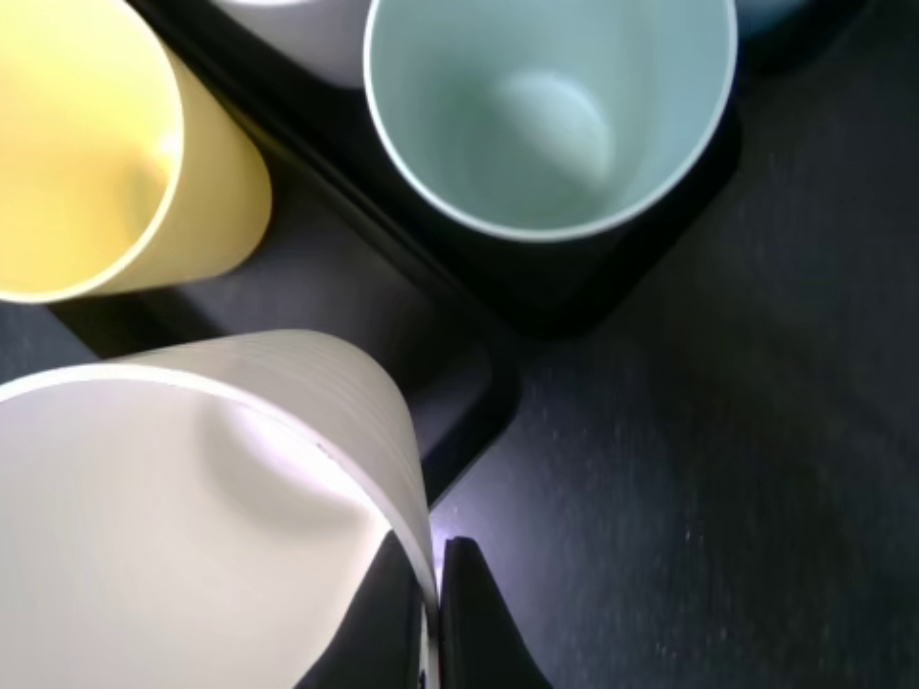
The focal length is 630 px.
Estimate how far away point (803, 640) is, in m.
0.216
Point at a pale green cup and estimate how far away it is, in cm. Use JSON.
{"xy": [548, 102], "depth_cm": 21.3}
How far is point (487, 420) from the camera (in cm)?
22.5
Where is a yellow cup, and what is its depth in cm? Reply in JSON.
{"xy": [75, 178], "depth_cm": 19.7}
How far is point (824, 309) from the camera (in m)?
0.211
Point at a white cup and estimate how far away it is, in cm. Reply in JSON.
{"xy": [131, 519], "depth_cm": 11.6}
